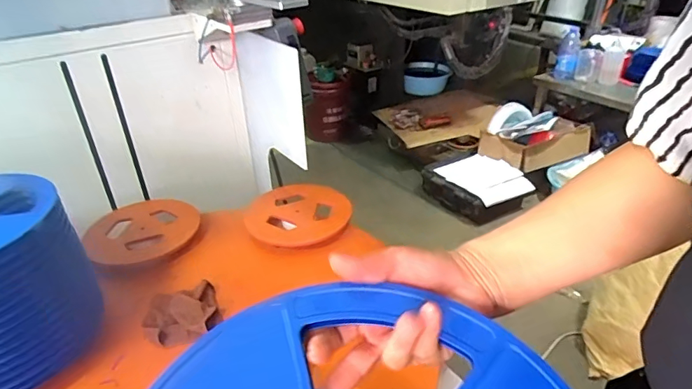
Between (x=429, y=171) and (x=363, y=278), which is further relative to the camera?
(x=429, y=171)

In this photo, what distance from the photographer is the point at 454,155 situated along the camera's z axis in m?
2.366

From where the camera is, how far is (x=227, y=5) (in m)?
1.024

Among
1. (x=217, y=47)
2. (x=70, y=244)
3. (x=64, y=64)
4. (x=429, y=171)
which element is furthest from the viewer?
(x=429, y=171)

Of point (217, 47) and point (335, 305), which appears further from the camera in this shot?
point (217, 47)

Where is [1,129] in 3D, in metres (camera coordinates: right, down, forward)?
(-0.798, -0.152, 1.066)

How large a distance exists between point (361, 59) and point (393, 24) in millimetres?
286

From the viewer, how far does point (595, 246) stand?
339 millimetres

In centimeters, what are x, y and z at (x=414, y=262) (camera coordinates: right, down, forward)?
(5.3, 5.2, 35.6)

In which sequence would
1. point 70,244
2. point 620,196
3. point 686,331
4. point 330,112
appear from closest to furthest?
point 686,331 < point 620,196 < point 70,244 < point 330,112

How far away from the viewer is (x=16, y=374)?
2.509 ft

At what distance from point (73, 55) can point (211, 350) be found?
40.80 inches

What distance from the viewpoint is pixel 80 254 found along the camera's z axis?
0.844 m

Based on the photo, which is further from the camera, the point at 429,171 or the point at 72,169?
the point at 429,171

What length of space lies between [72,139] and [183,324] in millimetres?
594

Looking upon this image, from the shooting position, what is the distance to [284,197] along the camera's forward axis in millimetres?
1246

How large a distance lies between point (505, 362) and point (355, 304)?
4.32 inches

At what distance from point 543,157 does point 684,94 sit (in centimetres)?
195.7

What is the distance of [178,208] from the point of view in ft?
4.043

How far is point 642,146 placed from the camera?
340 millimetres

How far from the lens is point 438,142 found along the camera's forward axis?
93.91 inches

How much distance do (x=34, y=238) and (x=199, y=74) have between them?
658 millimetres

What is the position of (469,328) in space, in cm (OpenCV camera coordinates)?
(8.5, 9.2, 31.8)
